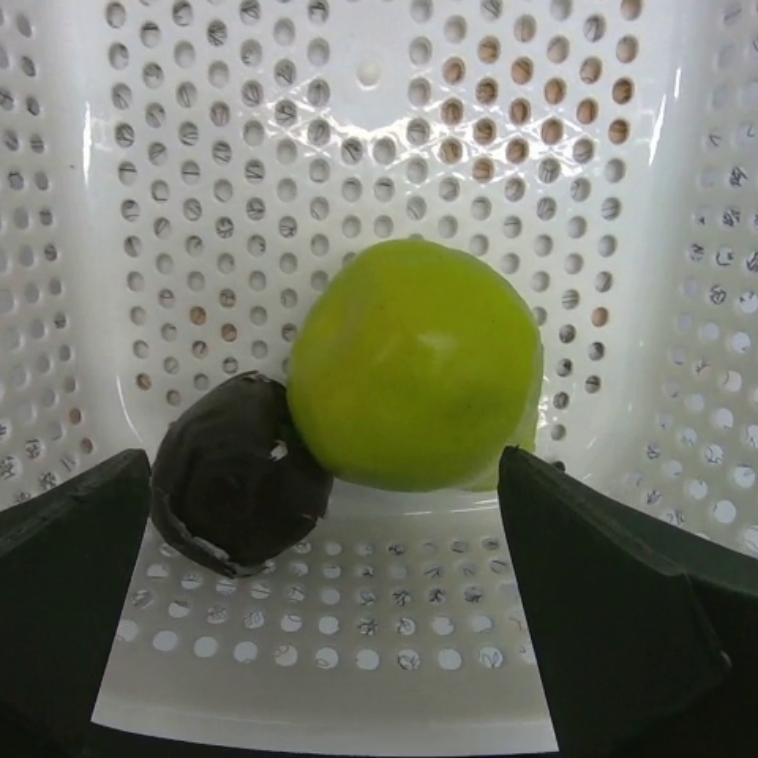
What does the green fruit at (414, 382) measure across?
68 mm

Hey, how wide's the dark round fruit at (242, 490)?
50 mm

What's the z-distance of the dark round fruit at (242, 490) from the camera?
175 mm

